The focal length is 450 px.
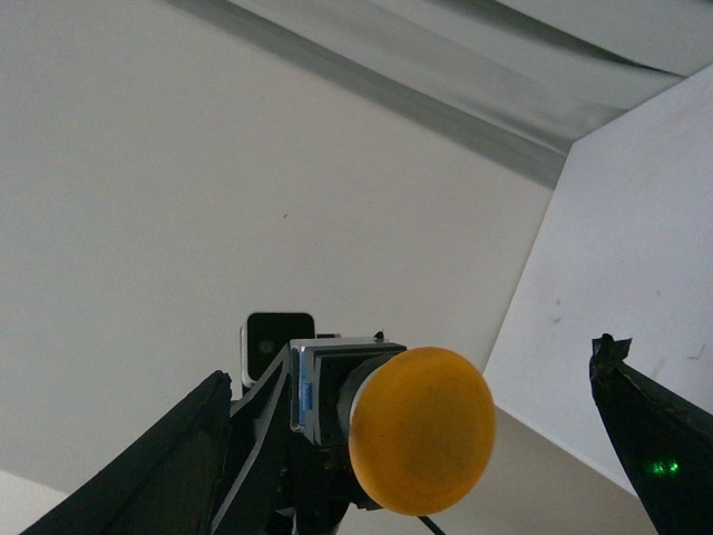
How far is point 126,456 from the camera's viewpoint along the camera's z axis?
71 mm

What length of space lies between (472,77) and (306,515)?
66.4cm

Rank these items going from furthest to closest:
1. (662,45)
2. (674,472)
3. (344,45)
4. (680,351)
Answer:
(344,45), (662,45), (680,351), (674,472)

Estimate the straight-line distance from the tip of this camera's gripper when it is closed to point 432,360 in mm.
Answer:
10

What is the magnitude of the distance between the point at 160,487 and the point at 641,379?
92 millimetres

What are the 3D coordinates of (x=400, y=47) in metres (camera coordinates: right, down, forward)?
(0.065, -0.336, 0.657)

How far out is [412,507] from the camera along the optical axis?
0.315 ft

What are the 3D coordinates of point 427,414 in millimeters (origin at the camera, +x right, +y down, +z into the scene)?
(16, 32, 99)

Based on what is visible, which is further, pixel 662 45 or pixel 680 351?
pixel 662 45

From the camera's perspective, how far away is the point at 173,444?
73 millimetres

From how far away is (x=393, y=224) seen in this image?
0.786 m

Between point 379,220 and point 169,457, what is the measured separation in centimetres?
72.6

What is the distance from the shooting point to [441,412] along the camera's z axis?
10.0cm

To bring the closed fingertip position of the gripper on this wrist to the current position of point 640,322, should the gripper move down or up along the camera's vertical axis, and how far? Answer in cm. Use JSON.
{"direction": "down", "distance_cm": 3.1}

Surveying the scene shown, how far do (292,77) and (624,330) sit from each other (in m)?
0.629

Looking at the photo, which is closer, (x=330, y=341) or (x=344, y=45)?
(x=330, y=341)

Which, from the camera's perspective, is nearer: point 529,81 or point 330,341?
point 330,341

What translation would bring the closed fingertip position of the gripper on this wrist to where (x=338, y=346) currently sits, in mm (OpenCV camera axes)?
(-14, 2, 49)

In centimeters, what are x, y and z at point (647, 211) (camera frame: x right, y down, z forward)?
(35.1, -7.5, 53.1)

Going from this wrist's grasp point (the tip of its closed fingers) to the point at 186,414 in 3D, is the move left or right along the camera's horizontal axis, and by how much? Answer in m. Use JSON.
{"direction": "left", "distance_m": 0.039}

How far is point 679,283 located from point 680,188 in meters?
0.124

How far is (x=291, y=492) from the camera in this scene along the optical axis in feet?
0.652

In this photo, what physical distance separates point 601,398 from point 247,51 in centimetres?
80.0

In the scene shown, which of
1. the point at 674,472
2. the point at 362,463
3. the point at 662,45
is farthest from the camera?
the point at 662,45

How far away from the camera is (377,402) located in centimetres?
9.9

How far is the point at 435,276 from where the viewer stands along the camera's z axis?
2.612 ft

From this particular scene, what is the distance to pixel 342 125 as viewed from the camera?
0.767 metres
